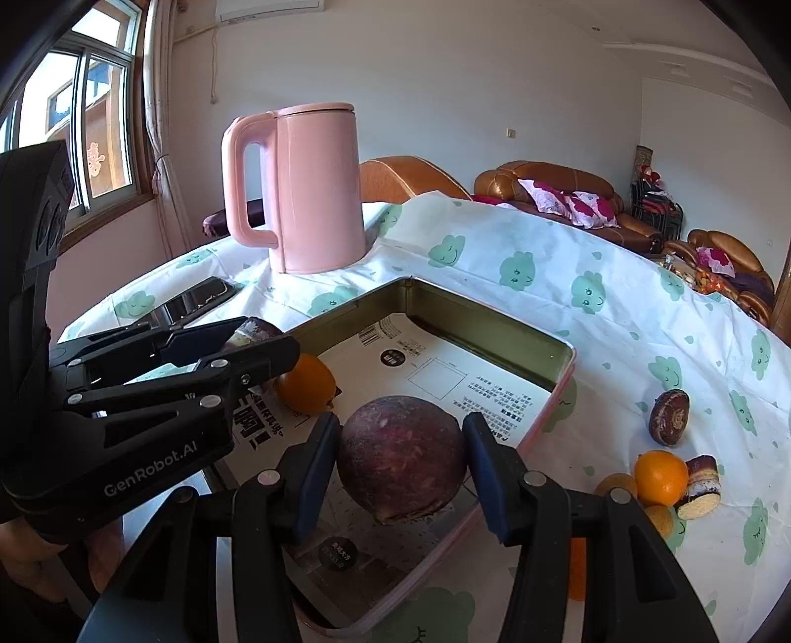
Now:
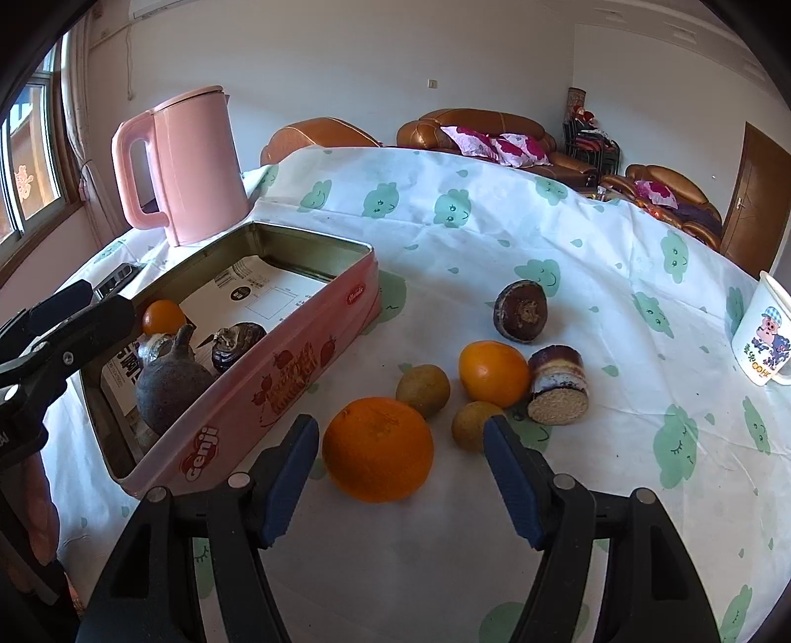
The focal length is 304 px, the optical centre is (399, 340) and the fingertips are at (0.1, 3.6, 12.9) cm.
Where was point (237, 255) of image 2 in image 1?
[384, 310]
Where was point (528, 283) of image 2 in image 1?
[681, 393]
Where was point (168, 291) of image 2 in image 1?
[308, 339]
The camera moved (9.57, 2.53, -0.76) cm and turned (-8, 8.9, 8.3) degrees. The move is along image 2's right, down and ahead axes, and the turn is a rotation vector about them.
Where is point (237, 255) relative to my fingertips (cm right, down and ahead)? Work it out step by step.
Same point in image 1: (384, 310)
Lens distortion: too large to triangulate
Estimated depth ≈ 24.6 cm
Right of the camera ≈ -15.1 cm
Down from the camera ≈ -7.9 cm
Offset = (right, down, depth) - fingertips = (-15.1, -7.9, 24.6) - (0.1, 3.6, 12.9) = (-15.2, -11.5, 11.7) cm
If I closed now, would that point be between the fingertips? no
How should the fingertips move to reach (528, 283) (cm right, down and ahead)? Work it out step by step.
Same point in image 1: (681, 393)
Lens distortion: too large to triangulate
Estimated depth ≈ 18.4 cm
Right of the camera ≈ 8.5 cm
Down from the camera ≈ -3.8 cm
Offset = (right, down, depth) - fingertips = (8.5, -3.8, 18.4) - (0.1, 3.6, 12.9) = (8.4, -7.4, 5.5) cm
If I closed now, would that point be between the fingertips? no
